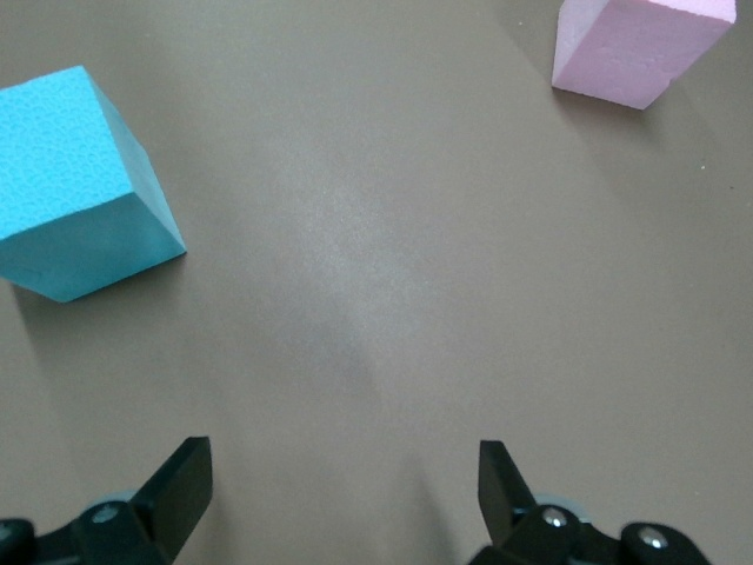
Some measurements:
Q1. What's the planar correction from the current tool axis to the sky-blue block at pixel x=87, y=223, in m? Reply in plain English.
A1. To center the sky-blue block at pixel x=87, y=223 on the tool axis, the gripper moves 0.097 m to the left and 0.081 m up.

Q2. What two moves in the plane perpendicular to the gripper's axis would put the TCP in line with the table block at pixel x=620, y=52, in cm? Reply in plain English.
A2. To center the table block at pixel x=620, y=52 on the tool axis, the gripper moves 14.2 cm to the right and 17.4 cm up.

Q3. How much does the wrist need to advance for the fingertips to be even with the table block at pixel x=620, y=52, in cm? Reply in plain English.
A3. The forward distance from the fingertips along the approach axis to the table block at pixel x=620, y=52 is 9.9 cm.

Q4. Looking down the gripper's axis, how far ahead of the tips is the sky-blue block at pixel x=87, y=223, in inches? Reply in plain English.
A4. The gripper's remaining advance to be level with the sky-blue block at pixel x=87, y=223 is 0.5 in.

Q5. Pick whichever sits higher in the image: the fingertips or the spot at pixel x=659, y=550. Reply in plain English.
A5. The fingertips are higher in the image.

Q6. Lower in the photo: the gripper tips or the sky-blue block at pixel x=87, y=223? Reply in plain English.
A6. The gripper tips are lower in the photo.

